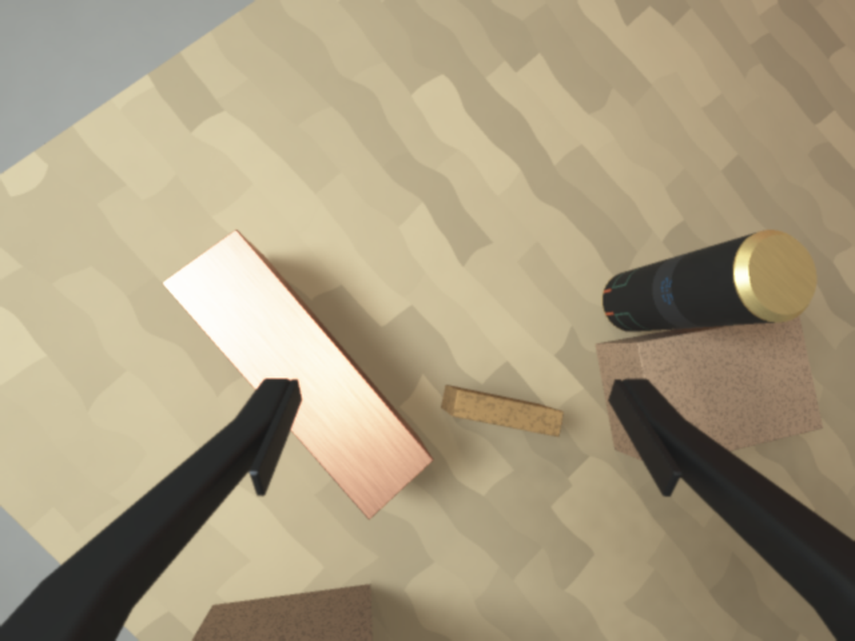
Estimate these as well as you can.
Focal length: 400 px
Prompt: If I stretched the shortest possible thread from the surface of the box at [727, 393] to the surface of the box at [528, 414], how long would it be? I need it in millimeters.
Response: 60 mm

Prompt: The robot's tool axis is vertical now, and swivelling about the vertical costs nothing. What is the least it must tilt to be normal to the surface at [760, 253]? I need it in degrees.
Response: 1°

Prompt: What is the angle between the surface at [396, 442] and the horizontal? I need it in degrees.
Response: 0°

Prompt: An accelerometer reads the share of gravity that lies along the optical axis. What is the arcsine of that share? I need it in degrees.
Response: 80°

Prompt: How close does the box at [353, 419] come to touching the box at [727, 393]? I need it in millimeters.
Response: 163 mm

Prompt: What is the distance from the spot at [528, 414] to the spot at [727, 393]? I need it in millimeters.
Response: 154 mm

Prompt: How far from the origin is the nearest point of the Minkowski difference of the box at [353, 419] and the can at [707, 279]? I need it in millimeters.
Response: 189 mm

